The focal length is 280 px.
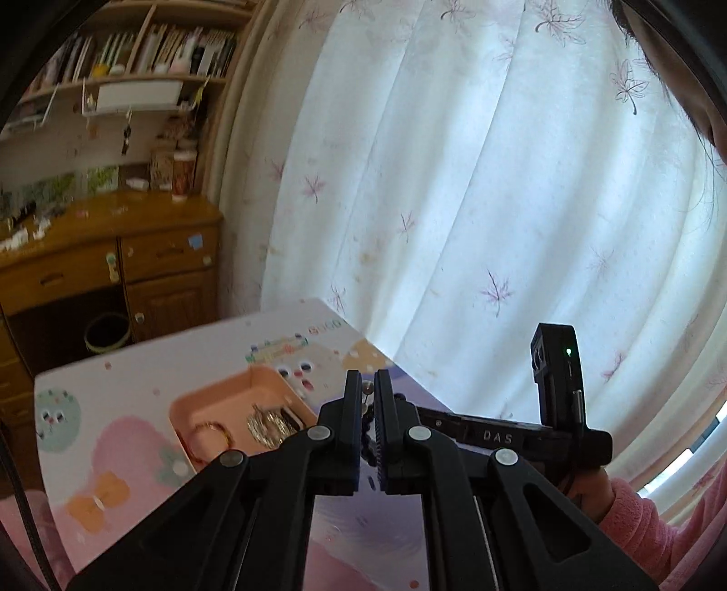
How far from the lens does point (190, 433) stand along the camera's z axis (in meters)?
0.295

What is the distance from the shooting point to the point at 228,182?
0.741 meters

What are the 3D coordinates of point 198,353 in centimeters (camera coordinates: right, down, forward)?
(-27.8, 7.6, 41.4)

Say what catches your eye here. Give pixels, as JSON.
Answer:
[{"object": "bracelet", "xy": [210, 434]}]

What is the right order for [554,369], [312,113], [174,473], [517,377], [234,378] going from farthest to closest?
[312,113], [517,377], [234,378], [174,473], [554,369]

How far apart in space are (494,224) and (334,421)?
0.361 metres

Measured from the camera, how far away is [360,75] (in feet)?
1.322

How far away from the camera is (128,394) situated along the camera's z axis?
11.57 inches

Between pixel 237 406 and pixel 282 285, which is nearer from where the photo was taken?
pixel 237 406

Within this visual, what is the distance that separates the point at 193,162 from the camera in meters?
0.736

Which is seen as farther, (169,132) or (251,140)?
(169,132)

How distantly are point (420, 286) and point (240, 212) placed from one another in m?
0.549

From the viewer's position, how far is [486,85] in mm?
307

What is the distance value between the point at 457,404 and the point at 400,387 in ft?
0.371

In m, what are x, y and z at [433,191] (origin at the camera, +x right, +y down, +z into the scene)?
(0.123, -0.202, 0.444)

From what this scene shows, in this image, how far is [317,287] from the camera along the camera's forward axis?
2.189ft

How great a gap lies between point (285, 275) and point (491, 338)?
465mm

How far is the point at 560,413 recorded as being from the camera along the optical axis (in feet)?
0.483
